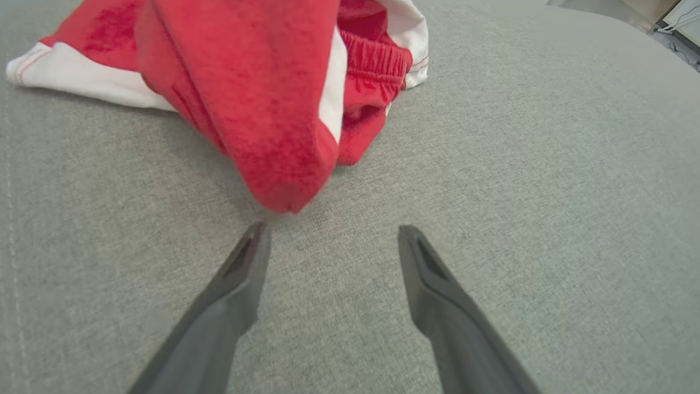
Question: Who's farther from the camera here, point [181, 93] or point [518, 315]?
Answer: point [518, 315]

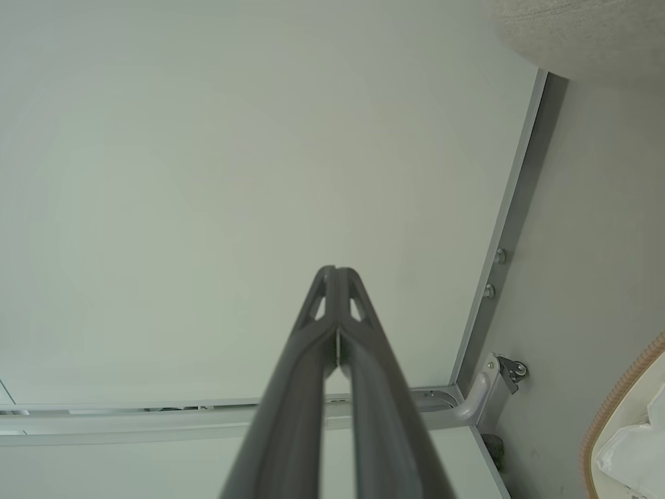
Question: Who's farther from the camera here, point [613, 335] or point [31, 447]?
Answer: point [31, 447]

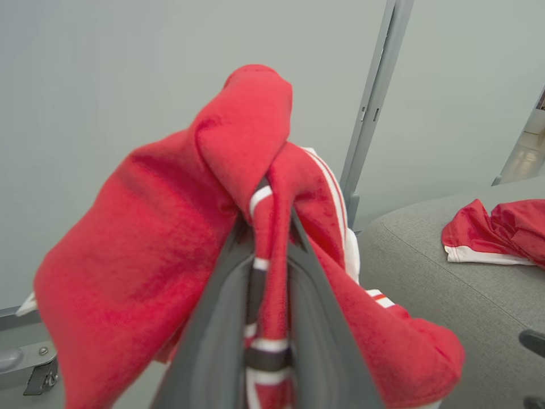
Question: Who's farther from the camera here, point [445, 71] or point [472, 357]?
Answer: point [445, 71]

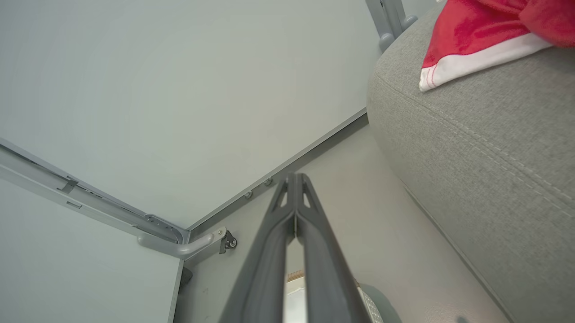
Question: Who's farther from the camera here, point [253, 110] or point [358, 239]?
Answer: point [253, 110]

